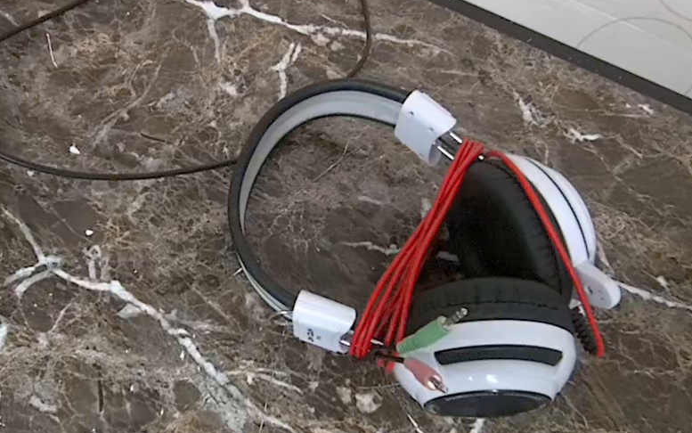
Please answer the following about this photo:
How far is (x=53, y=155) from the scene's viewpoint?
14.82 inches

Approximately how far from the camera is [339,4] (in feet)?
1.591

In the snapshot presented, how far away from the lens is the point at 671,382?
432 millimetres

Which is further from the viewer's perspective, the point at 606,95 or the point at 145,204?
the point at 606,95

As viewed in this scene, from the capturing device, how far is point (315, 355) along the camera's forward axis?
374 millimetres

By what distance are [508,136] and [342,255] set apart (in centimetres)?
16.6

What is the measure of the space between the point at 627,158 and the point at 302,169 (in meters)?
0.260

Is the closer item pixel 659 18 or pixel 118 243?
pixel 118 243

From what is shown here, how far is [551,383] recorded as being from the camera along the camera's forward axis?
31.8 centimetres

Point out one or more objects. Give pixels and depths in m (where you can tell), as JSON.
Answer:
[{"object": "white headphones", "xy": [488, 290], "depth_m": 0.312}, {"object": "red cable", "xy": [403, 270]}]

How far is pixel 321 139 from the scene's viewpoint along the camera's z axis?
43.4cm

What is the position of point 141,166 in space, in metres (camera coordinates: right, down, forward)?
(-0.139, -0.031, 0.390)

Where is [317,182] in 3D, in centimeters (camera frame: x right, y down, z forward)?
(-2.3, -2.2, 42.0)

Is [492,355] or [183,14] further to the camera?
[183,14]

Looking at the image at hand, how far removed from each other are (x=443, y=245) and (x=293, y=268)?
0.319 feet

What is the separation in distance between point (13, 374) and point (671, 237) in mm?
463

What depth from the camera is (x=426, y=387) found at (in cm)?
31.4

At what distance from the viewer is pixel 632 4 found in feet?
1.692
